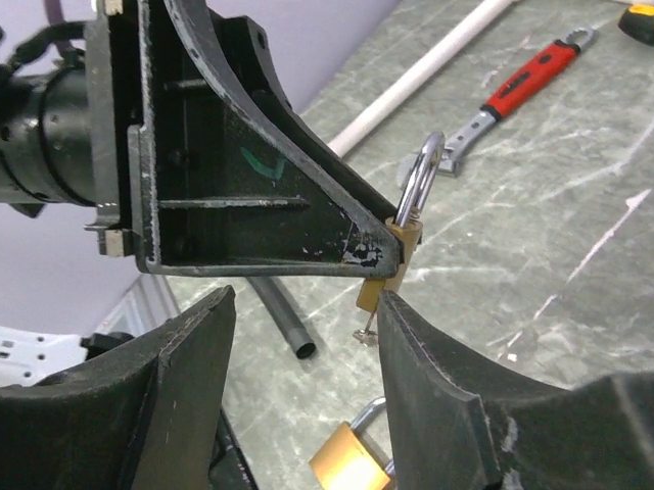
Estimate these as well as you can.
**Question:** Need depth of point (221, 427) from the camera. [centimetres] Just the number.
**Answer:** 49.0

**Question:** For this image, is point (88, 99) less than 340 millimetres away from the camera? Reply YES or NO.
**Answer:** YES

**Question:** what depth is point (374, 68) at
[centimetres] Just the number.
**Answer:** 67.1

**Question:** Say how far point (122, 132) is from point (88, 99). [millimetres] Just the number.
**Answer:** 27

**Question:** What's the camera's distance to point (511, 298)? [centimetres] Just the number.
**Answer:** 38.0

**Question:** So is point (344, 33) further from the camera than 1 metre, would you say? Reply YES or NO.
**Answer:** NO

